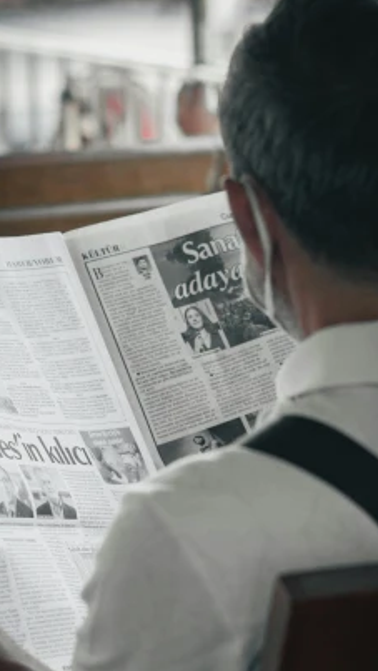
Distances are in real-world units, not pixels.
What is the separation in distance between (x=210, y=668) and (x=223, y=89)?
0.42 metres

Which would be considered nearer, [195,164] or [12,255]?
[12,255]

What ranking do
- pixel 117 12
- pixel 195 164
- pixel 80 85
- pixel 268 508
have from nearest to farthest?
1. pixel 268 508
2. pixel 195 164
3. pixel 80 85
4. pixel 117 12

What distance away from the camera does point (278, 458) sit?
3.76 ft

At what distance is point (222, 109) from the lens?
1308 mm

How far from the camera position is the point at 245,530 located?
1.12m

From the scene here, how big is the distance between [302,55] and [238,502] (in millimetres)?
314

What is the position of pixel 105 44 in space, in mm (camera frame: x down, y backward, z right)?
(-2549, -15763, -731)

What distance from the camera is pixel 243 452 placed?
1.15 meters

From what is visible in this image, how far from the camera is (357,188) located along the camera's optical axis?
1207mm

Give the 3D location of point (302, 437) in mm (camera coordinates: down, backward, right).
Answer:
(67, -1165, 75)

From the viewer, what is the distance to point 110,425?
164cm

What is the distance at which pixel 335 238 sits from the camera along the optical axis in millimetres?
1234

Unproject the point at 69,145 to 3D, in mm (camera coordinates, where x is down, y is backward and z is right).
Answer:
(-523, -4940, -331)

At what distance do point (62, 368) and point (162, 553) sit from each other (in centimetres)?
56

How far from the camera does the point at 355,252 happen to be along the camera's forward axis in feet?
4.06

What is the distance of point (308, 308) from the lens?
4.18ft

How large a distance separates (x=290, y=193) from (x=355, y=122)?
0.07m

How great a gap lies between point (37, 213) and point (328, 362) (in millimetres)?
1577

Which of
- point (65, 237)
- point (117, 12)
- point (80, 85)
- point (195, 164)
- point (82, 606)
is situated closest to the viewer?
point (82, 606)

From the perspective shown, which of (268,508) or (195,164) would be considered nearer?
(268,508)

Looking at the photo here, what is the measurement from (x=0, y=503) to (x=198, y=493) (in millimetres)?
415

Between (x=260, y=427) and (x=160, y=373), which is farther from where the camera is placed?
(x=160, y=373)
